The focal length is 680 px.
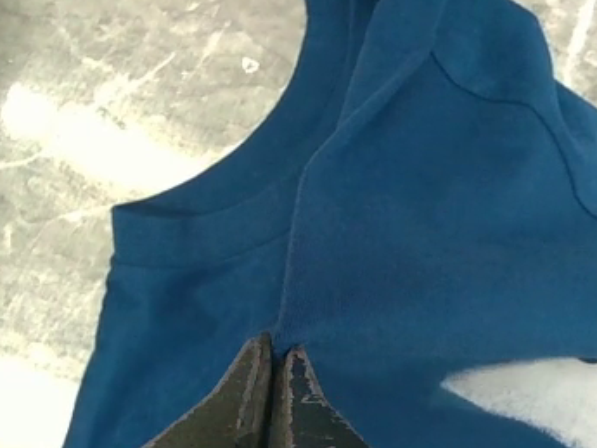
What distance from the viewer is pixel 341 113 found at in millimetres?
291

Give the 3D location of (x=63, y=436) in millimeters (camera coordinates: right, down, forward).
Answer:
(-105, 95, 295)

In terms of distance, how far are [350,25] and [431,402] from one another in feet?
0.580

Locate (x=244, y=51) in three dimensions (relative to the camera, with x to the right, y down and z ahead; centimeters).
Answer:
(-2.4, -7.7, 31.1)

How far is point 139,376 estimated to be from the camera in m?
0.292

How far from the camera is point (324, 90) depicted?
12.09 inches

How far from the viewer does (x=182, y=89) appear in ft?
1.007

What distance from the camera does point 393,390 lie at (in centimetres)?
30.7

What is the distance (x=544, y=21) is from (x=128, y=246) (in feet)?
0.733

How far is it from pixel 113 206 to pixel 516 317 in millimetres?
182

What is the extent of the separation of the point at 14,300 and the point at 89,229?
0.146 feet

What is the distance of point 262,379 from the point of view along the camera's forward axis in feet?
0.385

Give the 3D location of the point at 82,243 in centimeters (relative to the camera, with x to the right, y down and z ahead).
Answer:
(-9.5, 0.9, 29.9)

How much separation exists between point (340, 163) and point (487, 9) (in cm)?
9.9

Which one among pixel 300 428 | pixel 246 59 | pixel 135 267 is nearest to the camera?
pixel 300 428

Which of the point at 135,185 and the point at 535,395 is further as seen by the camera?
the point at 535,395

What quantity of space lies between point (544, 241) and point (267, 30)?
0.513ft

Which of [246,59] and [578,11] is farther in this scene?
[578,11]

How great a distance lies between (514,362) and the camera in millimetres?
325

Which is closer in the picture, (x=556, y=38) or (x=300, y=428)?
(x=300, y=428)

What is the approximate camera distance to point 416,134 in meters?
0.299

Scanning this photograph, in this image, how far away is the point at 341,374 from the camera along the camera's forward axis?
0.962 feet

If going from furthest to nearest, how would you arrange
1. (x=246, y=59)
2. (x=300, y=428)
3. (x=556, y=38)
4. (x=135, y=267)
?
(x=556, y=38) → (x=246, y=59) → (x=135, y=267) → (x=300, y=428)
